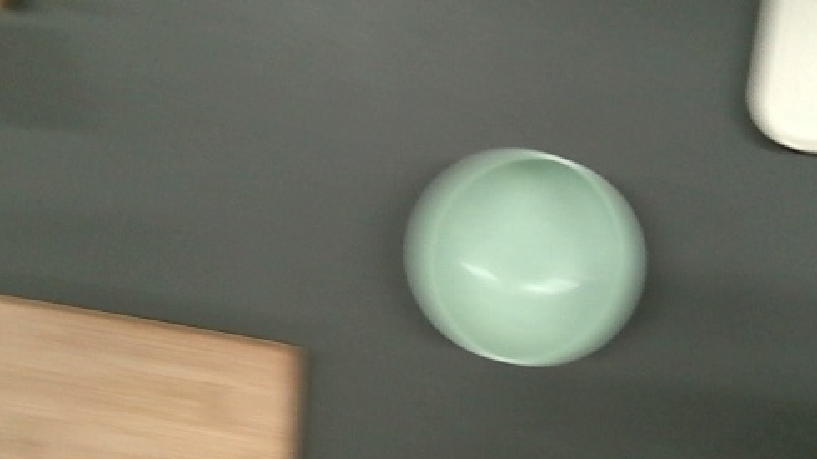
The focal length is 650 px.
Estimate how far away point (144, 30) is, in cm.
45.1
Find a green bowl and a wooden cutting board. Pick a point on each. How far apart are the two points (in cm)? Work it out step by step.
Green bowl: at (526, 254), depth ≈ 44.0 cm
Wooden cutting board: at (77, 416), depth ≈ 50.5 cm
Offset across the image ≈ 37.0 cm
Depth offset = 50.5 - 44.0 = 6.5 cm
Straight-line distance = √(offset across the image² + depth offset²) = √(37.0² + 6.5²) = 37.6 cm
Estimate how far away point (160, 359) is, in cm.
48.7
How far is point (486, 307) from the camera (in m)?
0.44
